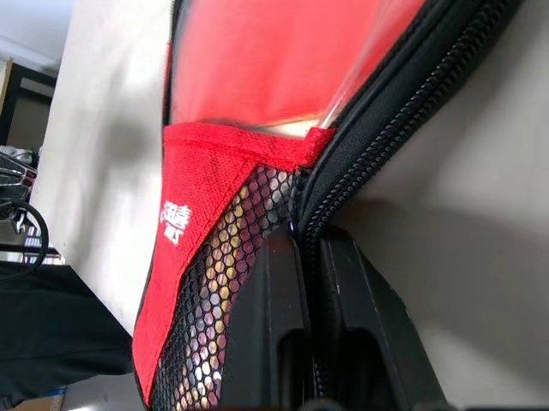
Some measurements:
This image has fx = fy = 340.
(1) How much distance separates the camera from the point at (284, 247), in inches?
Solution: Close to 2.9 inches.
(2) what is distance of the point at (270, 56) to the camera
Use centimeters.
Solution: 11.9 centimeters, roughly.
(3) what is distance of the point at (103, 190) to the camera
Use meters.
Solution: About 0.304 meters.
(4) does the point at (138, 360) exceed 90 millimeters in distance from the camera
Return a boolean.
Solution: true
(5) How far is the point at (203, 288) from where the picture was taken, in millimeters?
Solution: About 112 millimeters from the camera.
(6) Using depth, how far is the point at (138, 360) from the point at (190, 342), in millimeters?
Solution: roughly 52 millimeters
